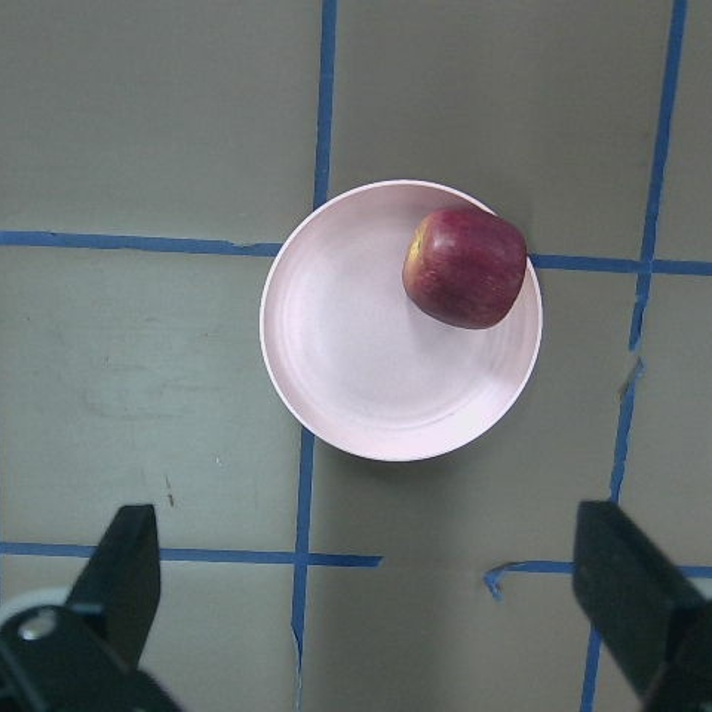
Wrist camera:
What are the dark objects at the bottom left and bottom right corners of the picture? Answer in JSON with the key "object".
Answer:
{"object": "gripper fingers"}
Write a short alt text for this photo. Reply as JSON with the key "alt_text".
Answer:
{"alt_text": "A dark red apple on a pale pink plate, seen from above on a surface marked with blue tape lines, with gripper fingers at the lower corners."}
The plate near [349, 371] — depth (inches)?
Answer:
20.0
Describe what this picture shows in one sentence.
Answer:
A red apple sits near the edge of a round, pale pink plate on a greyish-brown surface crossed by blue tape, with a gripper's two black fingers visible at the bottom.
